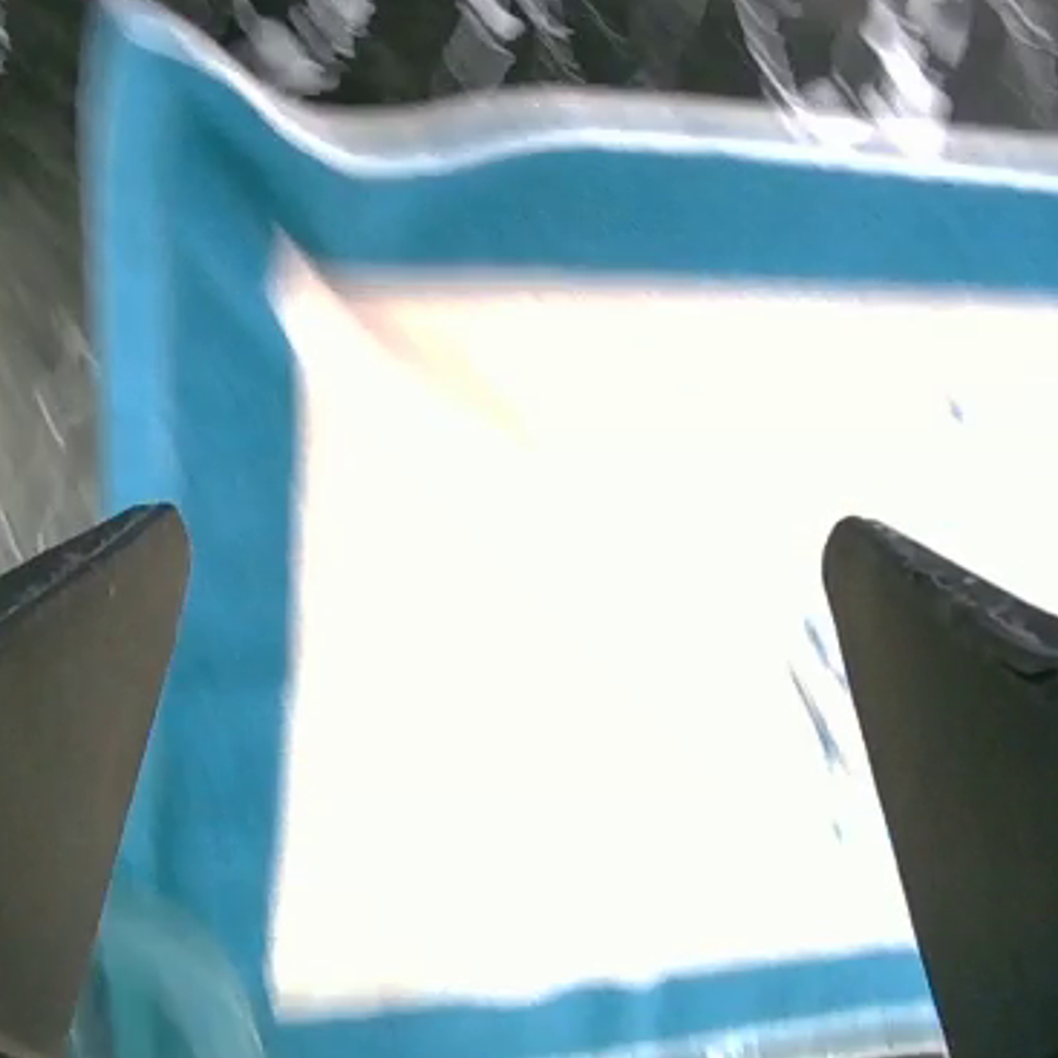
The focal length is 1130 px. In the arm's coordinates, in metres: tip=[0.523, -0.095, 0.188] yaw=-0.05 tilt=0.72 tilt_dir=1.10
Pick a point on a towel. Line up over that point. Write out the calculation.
Towel: at (511, 390)
Going straight down, the gripper lands at: (295, 330)
Error right in the image ≈ 0.063 m
Error up in the image ≈ -0.021 m
Image right, in the arm's axes = (cos(yaw), sin(yaw)) = (cos(-0.05), sin(-0.05)) = (0.999, -0.050)
Image up, in the arm's axes = (-sin(yaw), cos(yaw)) = (0.050, 0.999)
Move = error right × image right + error up × image up = 0.063 × (0.999, -0.050) + (-0.021) × (0.050, 0.999) = (0.062, -0.024) m
New position = tip + move = (0.523, -0.095) + (0.062, -0.024) = (0.585, -0.119) m
Length of the move = √(0.062² + (-0.024)²) = 0.066 m
Already lined up (within 0.02 m)? 0.066 ≥ 0.02, so no
